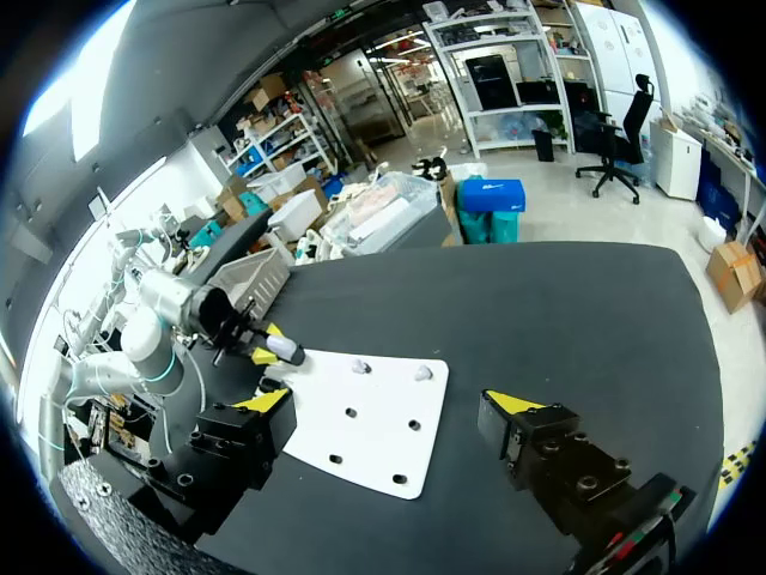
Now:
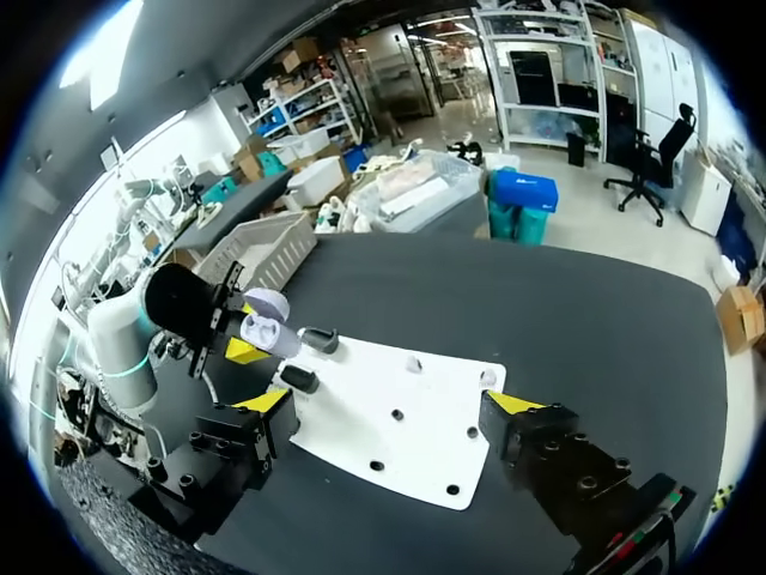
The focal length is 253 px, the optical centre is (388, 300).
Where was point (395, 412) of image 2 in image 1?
[348, 410]
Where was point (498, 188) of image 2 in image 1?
[466, 198]
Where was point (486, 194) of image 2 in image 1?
[454, 206]
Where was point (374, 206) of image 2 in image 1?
[344, 234]
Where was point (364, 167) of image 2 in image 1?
[336, 197]
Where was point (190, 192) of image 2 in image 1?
[178, 238]
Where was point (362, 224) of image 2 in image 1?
[336, 252]
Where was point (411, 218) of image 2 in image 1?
[376, 240]
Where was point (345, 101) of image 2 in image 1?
[316, 133]
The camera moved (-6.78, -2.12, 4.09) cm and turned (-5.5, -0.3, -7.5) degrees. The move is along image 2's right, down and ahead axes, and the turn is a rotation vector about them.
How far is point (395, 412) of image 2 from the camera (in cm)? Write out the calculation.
Same point in image 1: (348, 410)
Lens distortion: too large to triangulate
Estimated depth ≈ 24.6 cm
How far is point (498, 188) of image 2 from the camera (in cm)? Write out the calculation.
Same point in image 1: (466, 198)
Lens distortion: too large to triangulate
Estimated depth ≈ 106.4 cm
